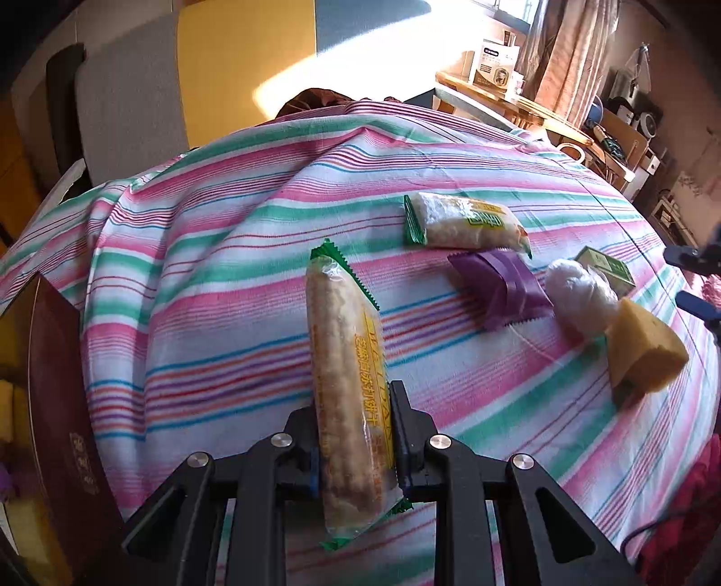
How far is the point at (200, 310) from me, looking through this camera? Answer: Approximately 13.8 cm.
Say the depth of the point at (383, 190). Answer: Approximately 22.4 cm.
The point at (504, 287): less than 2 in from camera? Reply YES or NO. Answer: NO.
